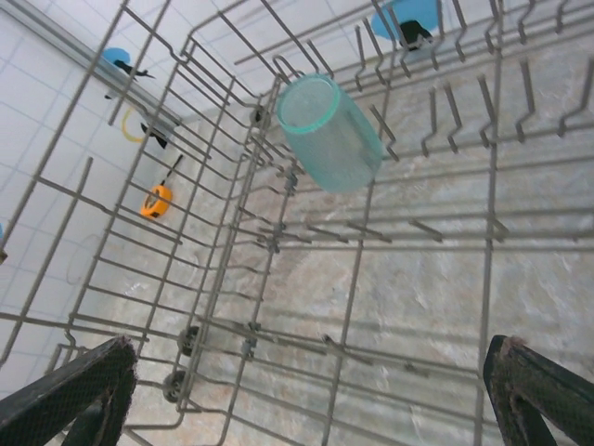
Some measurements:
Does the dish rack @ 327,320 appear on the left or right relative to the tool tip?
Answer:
Right
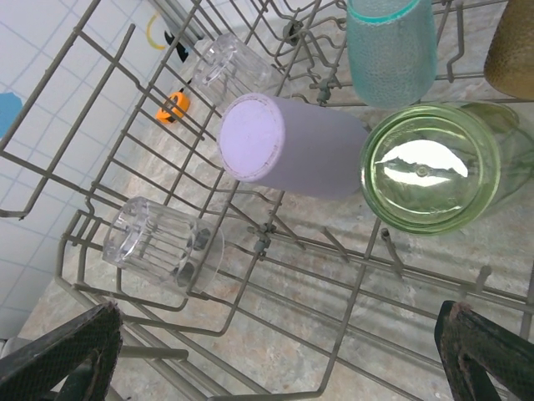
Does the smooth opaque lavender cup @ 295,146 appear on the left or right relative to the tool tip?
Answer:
Right
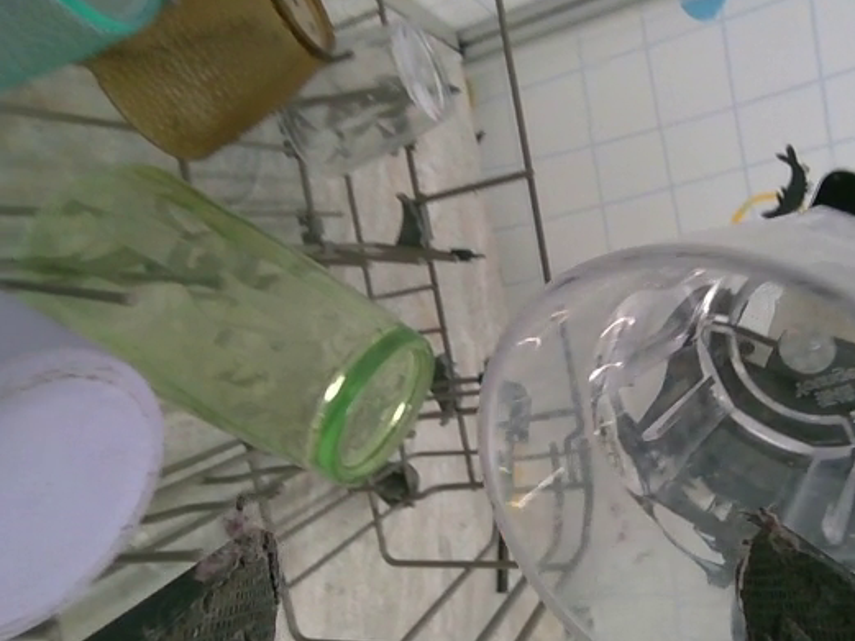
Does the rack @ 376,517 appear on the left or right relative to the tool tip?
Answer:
Left
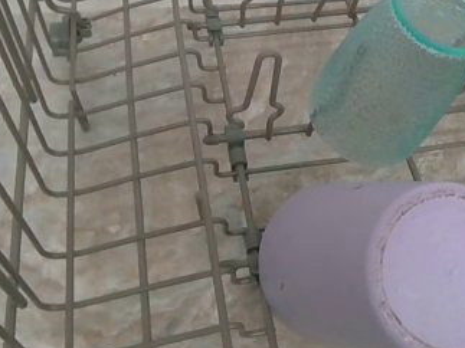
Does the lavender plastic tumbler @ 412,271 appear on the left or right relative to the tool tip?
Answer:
Right
